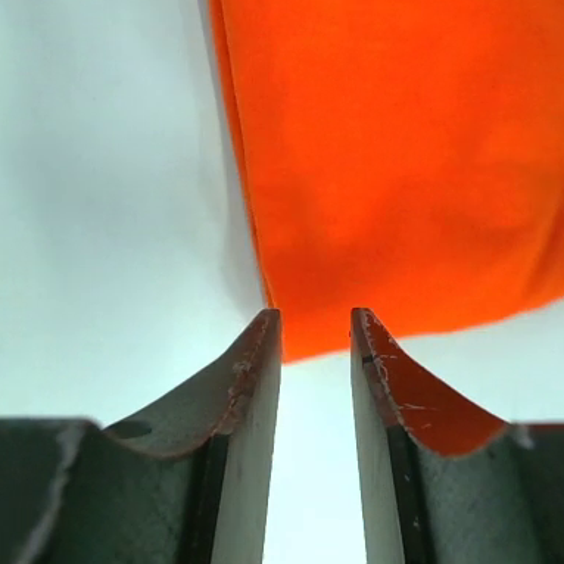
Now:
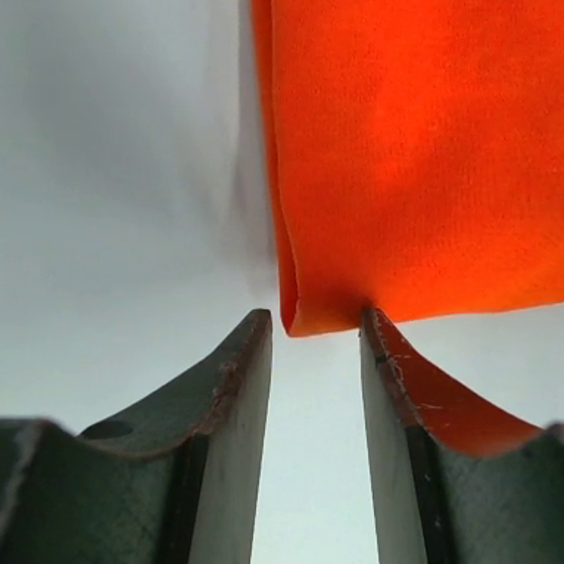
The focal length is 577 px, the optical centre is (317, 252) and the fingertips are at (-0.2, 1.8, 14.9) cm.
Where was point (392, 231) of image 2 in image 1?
[352, 277]
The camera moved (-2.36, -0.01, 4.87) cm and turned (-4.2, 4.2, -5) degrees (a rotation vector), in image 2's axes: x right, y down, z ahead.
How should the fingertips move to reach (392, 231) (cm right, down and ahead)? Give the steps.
Match in image 1: (352, 277)
Lens distortion: small
Corrected for the turn = (352, 277) rotated by (4.2, -4.2, 5) degrees = (309, 236)
Shift in x = 309 - 392 = -83 px
Pixels from centre = 309 - 317 = -8 px
Depth = (focal length * move right - pixels from centre * move ahead) / shift = (577 * (-2.36) - (-8) * 4.87) / (-83) = (-1361.72 - (-38.96)) / (-83) = -1322.76 / (-83) = 15.9 cm
Right of the camera = (x - centre x) * depth / focal length = (392 - 317) * 15.9 / 577 = 2.1 cm
Down from the camera = (y - centre y) * depth / focal length = (231 - 252) * 15.9 / 577 = -0.6 cm
Offset = (right, down, depth) - fingertips = (2.1, -0.6, 15.9) - (-0.2, 1.8, 14.9) = (2.3, -2.4, 1.0) cm
If I closed now, would that point be between the fingertips? no
